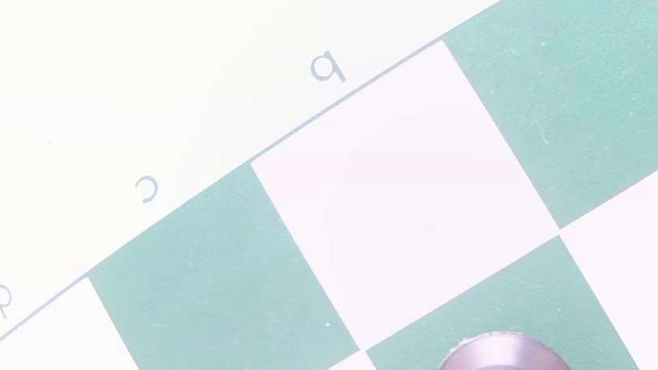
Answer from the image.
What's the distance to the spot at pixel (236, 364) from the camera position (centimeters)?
16.8 cm
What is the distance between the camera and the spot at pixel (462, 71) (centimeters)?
16.2 cm
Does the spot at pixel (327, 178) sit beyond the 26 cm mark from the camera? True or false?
false
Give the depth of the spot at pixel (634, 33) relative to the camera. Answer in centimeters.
15.6 cm
